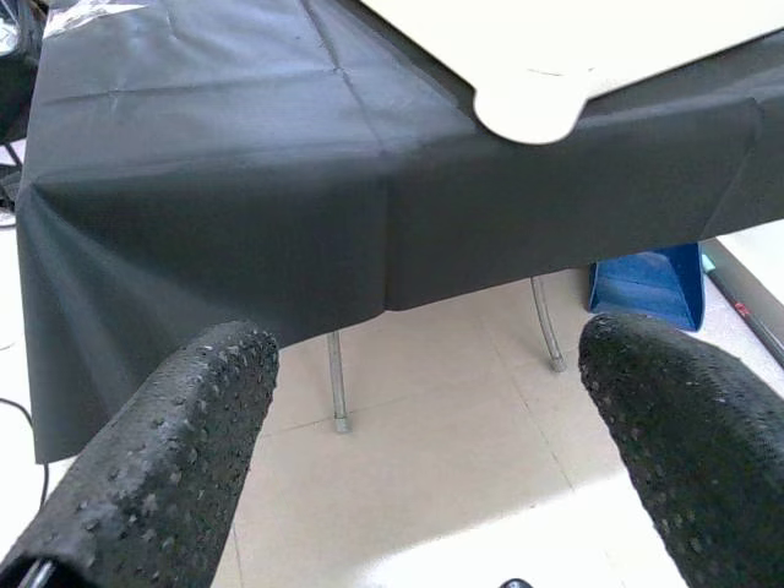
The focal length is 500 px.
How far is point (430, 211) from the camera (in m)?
0.266
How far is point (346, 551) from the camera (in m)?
0.757
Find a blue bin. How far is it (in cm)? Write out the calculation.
Position in the image: (648, 282)
Endpoints: (591, 287), (703, 287)
Apparent size = 703 - 591 = 112 px
Physical size ≈ 23.6 cm
Depth = focal length * physical size / apparent size = 500 * 23.6 / 112 = 105.4 cm
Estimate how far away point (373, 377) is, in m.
0.914
